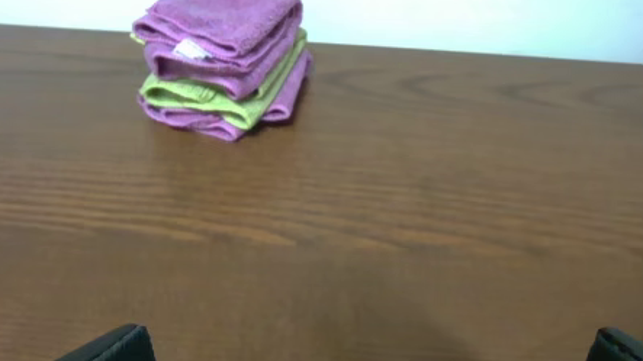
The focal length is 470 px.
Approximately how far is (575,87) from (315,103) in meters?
0.303

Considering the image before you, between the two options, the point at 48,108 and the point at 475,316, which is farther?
the point at 48,108

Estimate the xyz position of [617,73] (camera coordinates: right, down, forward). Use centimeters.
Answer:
(36.7, -13.3, 54.9)

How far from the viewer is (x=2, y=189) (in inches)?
14.75

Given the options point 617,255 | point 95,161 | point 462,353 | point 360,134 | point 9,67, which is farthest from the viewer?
point 9,67

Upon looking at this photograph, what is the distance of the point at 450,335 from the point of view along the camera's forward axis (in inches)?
10.58

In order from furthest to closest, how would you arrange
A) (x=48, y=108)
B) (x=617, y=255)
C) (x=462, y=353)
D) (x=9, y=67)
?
1. (x=9, y=67)
2. (x=48, y=108)
3. (x=617, y=255)
4. (x=462, y=353)

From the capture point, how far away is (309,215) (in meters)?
0.350

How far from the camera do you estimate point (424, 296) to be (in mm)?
291

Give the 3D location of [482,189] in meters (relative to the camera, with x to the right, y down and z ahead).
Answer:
(0.132, 0.007, 0.374)

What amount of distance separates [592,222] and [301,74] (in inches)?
11.73

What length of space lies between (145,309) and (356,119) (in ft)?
0.840

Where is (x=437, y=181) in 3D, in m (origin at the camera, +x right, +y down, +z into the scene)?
(0.096, 0.001, 0.381)

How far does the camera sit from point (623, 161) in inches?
15.90

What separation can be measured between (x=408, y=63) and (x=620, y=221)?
30.4 centimetres

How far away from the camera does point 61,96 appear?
0.487 m

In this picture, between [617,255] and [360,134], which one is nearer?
[617,255]

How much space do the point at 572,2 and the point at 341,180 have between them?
0.401 m

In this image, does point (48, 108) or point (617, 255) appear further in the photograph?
point (48, 108)

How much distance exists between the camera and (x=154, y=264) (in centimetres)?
31.5

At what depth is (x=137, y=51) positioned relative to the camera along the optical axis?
569 mm

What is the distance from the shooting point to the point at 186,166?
398mm

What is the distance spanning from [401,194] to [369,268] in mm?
81
